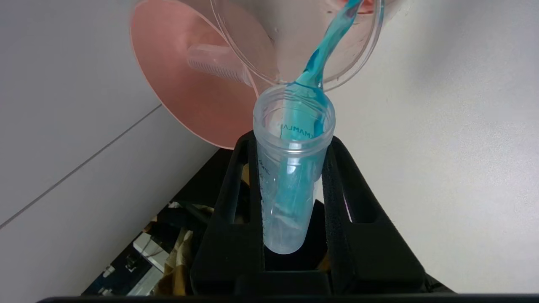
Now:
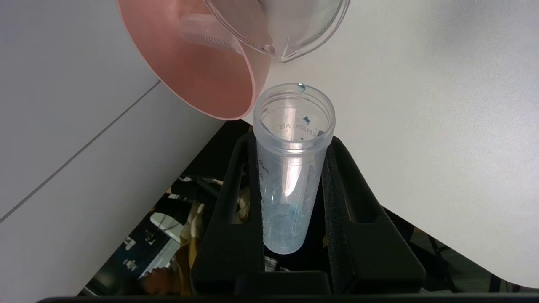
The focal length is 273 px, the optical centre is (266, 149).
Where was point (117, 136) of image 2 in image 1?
[111, 159]
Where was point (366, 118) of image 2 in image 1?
[367, 154]
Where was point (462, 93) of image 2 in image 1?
[463, 135]
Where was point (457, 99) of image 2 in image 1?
[459, 141]
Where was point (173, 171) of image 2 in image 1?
[167, 192]
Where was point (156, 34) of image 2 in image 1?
[163, 61]
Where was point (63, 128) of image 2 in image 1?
[57, 148]
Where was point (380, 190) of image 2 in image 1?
hidden
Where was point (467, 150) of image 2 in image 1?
[468, 191]
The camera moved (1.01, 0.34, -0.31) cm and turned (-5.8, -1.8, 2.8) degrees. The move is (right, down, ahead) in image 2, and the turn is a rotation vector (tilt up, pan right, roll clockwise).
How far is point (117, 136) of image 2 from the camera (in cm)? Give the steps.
In image 1: (111, 159)
Lens distortion: small
With the camera's turn undone = (111, 159) rotated by (5.8, 1.8, -2.8) degrees = (122, 139)
Parallax in x = 122 − 117 = 5 px, too small to triangulate
Depth by eye ≈ 43.3 cm
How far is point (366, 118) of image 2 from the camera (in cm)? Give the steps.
In image 1: (367, 154)
Lens distortion: small
With the camera's turn undone = (367, 154) rotated by (5.8, 1.8, -2.8) degrees = (377, 121)
Parallax in x = 377 − 366 = 11 px
Pixels from centre = 377 − 266 = 111 px
Depth = (focal length × move right − pixels from centre × move ahead) / parallax = (273 × 1.01 − 111 × (-0.31)) / 11 = (275.73 − (-34.41)) / 11 = 310.14 / 11 = 28.2 cm
